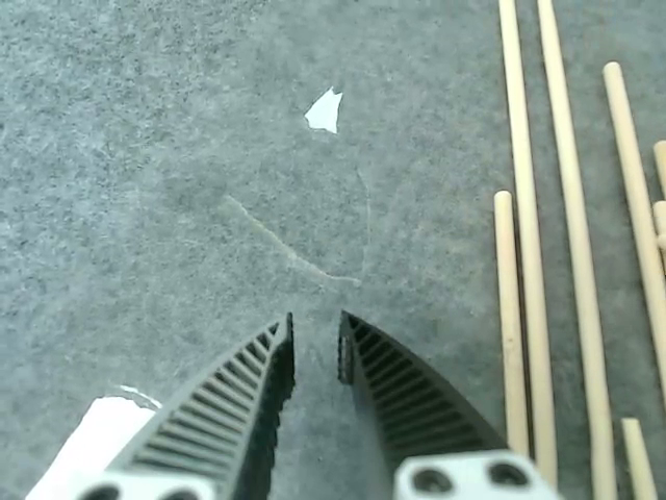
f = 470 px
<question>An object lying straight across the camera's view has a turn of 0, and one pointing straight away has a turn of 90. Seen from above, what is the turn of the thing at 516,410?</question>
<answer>87°</answer>
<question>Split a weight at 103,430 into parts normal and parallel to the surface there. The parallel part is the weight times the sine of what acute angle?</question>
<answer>1°</answer>
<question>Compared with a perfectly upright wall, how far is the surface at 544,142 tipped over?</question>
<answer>90°</answer>
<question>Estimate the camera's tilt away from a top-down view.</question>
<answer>16°</answer>
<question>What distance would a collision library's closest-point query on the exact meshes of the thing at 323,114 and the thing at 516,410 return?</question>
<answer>6.2 cm</answer>
